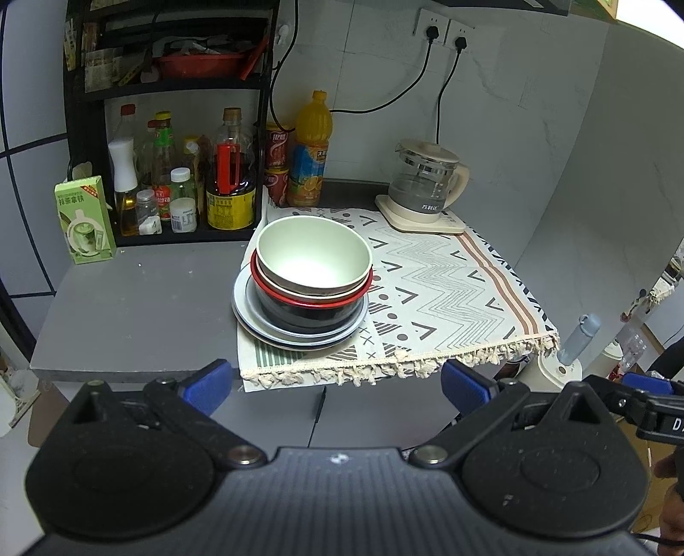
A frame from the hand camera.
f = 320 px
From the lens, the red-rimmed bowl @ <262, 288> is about 378 mm away.
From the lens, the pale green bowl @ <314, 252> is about 464 mm away.
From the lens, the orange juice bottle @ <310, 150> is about 646 mm away.
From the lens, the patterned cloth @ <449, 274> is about 646 mm away.
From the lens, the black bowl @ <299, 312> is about 385 mm away.
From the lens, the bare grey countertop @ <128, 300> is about 451 mm away.
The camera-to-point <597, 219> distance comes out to 864 mm.
